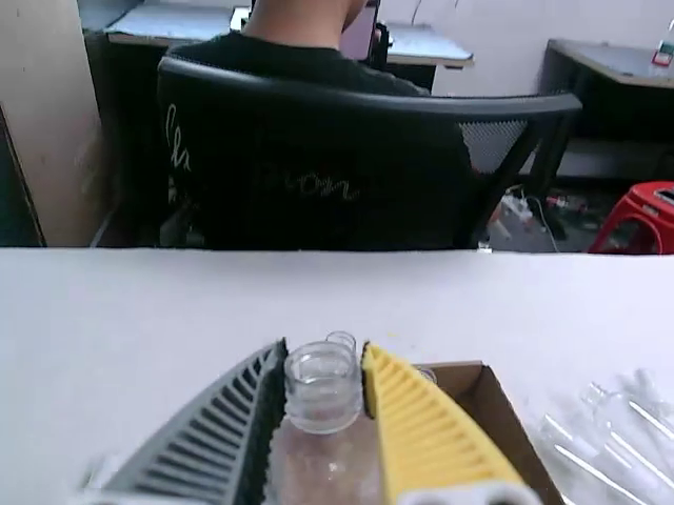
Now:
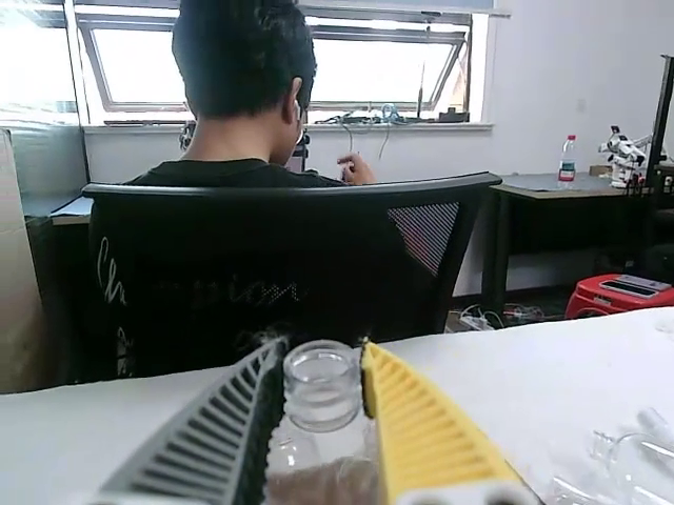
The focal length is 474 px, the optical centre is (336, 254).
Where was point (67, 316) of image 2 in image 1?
[123, 140]
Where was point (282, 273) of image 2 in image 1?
[339, 168]
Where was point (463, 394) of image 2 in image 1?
[486, 321]
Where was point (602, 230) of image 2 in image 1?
out of view
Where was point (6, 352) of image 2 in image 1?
[71, 173]
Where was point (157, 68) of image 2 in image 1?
out of view
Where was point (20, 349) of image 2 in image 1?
[83, 170]
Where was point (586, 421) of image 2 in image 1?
[588, 366]
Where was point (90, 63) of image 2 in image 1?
out of view
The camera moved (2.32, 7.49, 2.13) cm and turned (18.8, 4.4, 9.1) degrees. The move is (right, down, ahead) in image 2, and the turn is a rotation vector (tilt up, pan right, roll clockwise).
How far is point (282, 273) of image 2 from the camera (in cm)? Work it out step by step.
Same point in image 1: (339, 168)
Lens distortion: small
Corrected for the turn = (339, 168) rotated by (-18.8, -4.4, -9.1) degrees = (301, 328)
Disparity in y = 328 - 273 = 55 px
Pixels from centre = 328 - 254 = 74 px
Depth = (focal length * move down - pixels from centre * move ahead) / disparity = (474 * 7.49 - 74 * 2.13) / 55 = (3550.26 - 157.62) / 55 = 3392.64 / 55 = 61.7 cm
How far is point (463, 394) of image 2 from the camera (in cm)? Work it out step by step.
Same point in image 1: (486, 321)
Lens distortion: small
Corrected for the turn = (486, 321) rotated by (-18.8, -4.4, -9.1) degrees = (482, 464)
Disparity in y = 464 - 394 = 70 px
Pixels from centre = 464 - 254 = 210 px
Depth = (focal length * move down - pixels from centre * move ahead) / disparity = (474 * 7.49 - 210 * 2.13) / 70 = (3550.26 - 447.3) / 70 = 3102.96 / 70 = 44.3 cm
